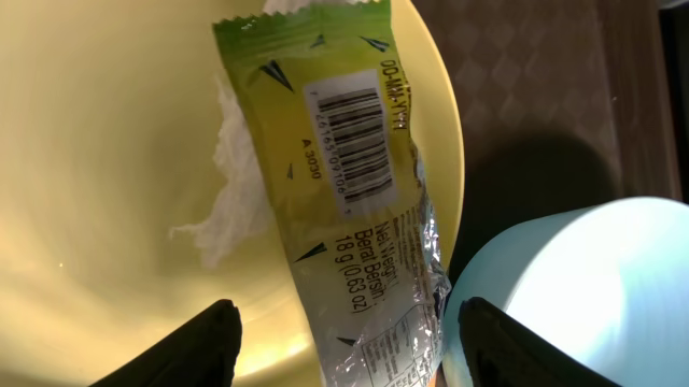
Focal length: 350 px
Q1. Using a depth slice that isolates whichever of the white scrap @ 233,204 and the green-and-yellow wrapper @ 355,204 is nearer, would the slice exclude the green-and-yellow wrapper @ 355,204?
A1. no

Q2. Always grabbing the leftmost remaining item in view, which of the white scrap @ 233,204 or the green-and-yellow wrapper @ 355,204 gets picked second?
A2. the green-and-yellow wrapper

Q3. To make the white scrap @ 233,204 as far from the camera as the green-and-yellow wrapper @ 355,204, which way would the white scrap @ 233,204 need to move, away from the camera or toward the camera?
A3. toward the camera

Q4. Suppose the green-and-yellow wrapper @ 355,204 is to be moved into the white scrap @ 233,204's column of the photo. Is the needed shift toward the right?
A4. no

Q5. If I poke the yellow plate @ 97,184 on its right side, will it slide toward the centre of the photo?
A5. no

